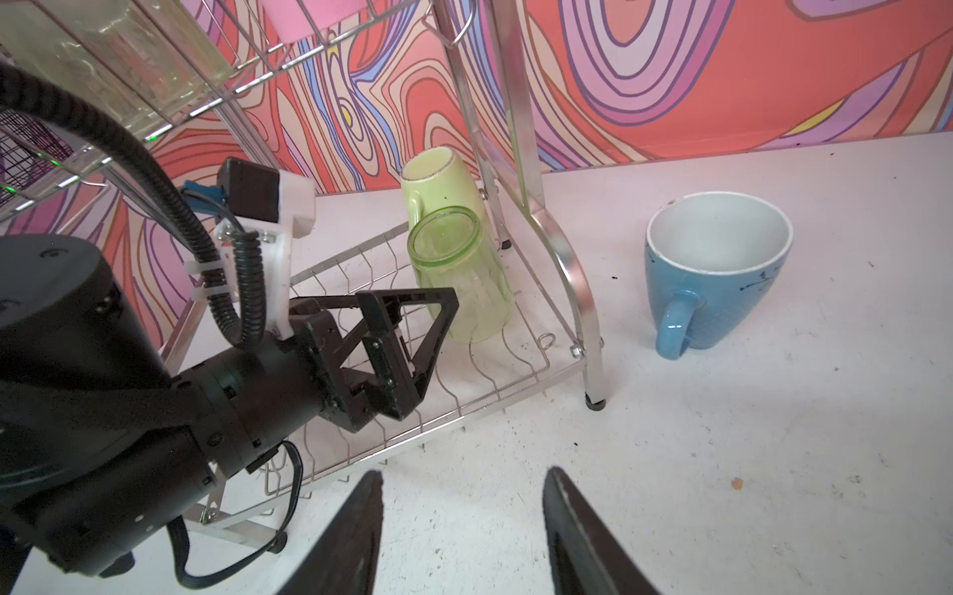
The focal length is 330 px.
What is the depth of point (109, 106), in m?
0.158
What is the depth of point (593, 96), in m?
0.465
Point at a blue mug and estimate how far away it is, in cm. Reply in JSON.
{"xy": [719, 238], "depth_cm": 26.8}
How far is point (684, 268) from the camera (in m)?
0.222
